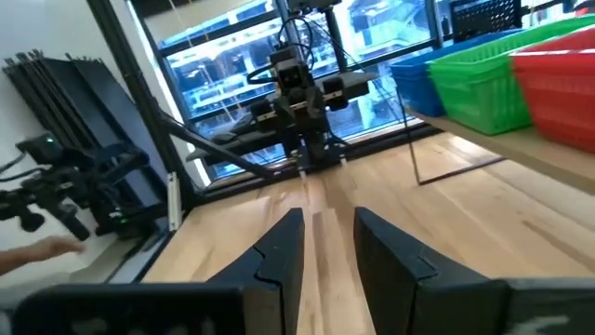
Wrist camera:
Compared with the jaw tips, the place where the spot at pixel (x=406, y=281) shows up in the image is lower.
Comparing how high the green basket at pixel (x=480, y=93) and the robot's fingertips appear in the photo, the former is higher.
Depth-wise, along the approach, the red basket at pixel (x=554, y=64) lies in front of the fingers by 11.0 centimetres.
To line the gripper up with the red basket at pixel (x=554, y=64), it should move 15.3 centimetres to the right and 5.1 centimetres up.
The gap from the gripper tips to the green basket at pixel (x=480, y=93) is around 22.9 centimetres.
